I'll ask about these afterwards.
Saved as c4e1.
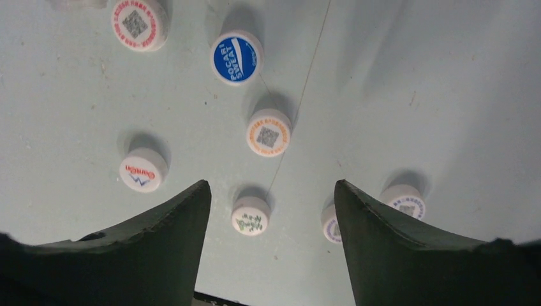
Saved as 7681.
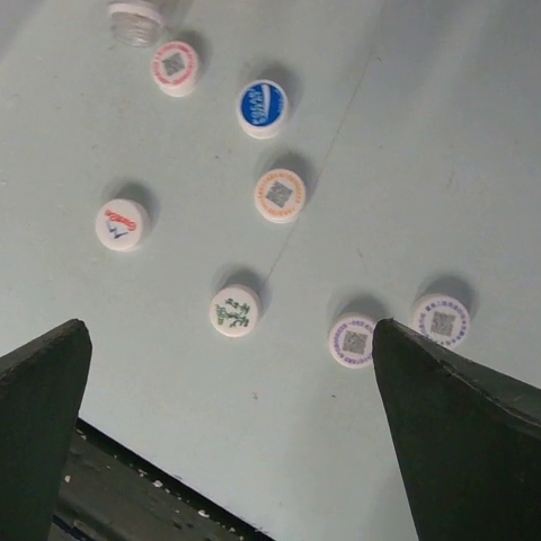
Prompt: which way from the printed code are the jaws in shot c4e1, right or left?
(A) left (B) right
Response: B

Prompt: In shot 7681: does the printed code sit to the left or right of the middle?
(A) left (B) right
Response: B

